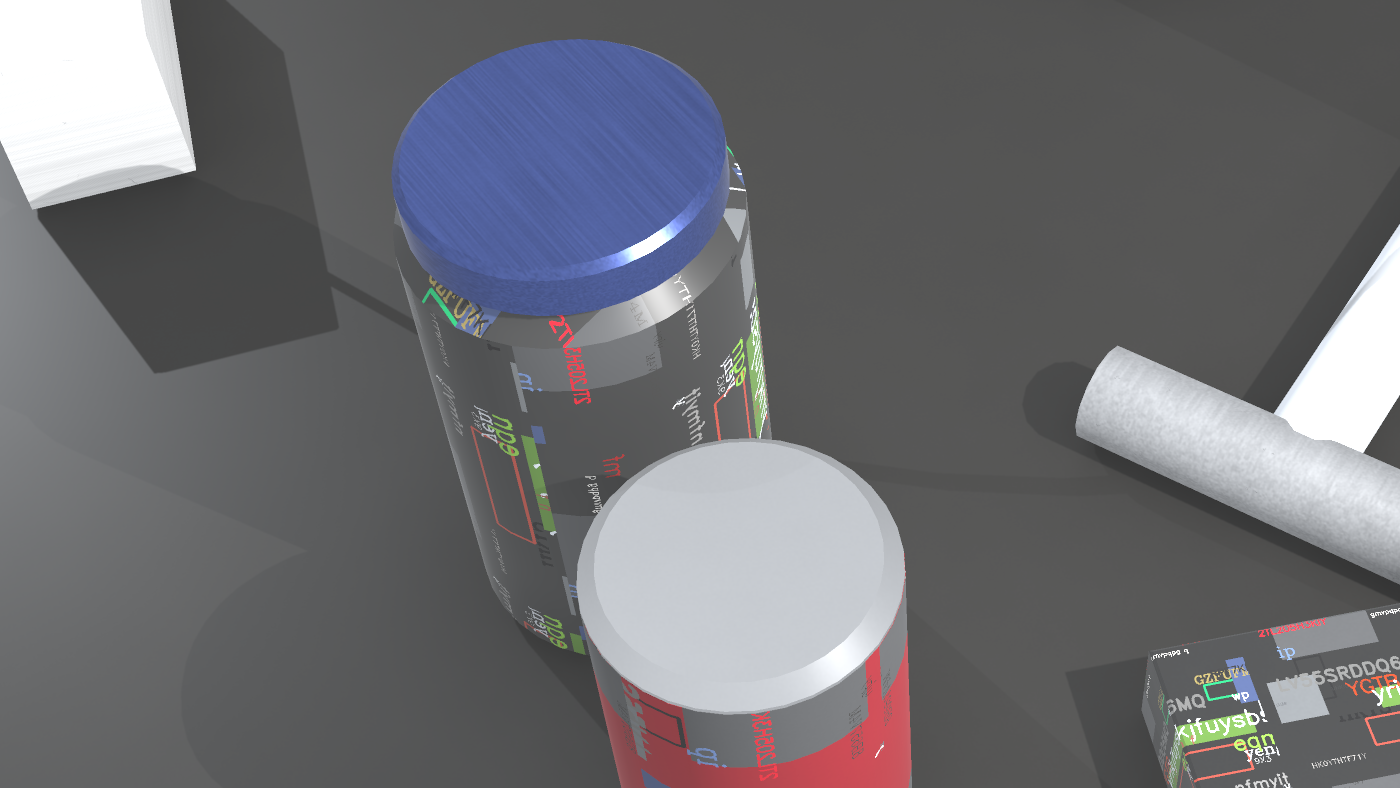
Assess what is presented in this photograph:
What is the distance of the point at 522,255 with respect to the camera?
0.467 metres

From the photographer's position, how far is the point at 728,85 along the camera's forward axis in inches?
27.91

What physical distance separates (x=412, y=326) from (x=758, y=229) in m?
0.106

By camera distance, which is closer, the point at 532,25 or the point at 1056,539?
the point at 1056,539

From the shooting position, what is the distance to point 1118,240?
0.654 meters

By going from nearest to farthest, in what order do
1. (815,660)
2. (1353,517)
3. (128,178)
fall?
(815,660) < (1353,517) < (128,178)

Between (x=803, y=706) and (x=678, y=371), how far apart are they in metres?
0.093

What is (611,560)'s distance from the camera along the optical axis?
0.450m

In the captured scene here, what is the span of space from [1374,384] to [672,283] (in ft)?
0.688

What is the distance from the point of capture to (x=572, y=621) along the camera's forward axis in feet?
1.847

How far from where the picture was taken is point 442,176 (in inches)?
19.05

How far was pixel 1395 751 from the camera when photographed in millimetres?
512

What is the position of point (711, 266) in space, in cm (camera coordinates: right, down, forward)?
(0.2, -2.7, 48.5)

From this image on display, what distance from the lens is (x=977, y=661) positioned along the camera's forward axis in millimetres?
570

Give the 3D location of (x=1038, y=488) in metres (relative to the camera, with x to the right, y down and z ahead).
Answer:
(0.090, 0.025, 0.602)

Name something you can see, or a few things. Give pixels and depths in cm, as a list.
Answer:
- jar [574,294]: 46.9 cm

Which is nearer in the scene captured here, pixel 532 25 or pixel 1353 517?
pixel 1353 517

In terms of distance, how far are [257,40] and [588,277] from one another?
12.47 inches
